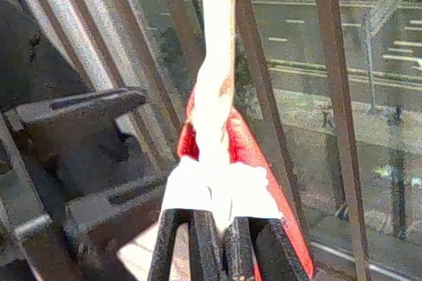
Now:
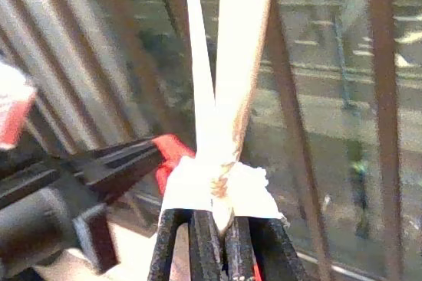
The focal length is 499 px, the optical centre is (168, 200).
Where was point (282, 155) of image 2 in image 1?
[327, 155]
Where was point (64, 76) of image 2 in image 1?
[113, 73]
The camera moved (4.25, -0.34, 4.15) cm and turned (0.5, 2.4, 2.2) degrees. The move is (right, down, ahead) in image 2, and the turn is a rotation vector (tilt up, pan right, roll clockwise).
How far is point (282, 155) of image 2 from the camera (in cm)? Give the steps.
Same point in image 1: (327, 155)
Lens distortion: small
Corrected for the turn = (327, 155) rotated by (-0.5, -2.4, -2.2) degrees = (302, 154)
Disparity in x = 302 - 282 = 20 px
Pixels from centre = 302 - 168 = 134 px
Depth = (focal length * move right - pixels from centre * move ahead) / disparity = (499 * 4.25 - 134 * 4.15) / 20 = (2120.75 - 556.1) / 20 = 1564.65 / 20 = 78.2 cm
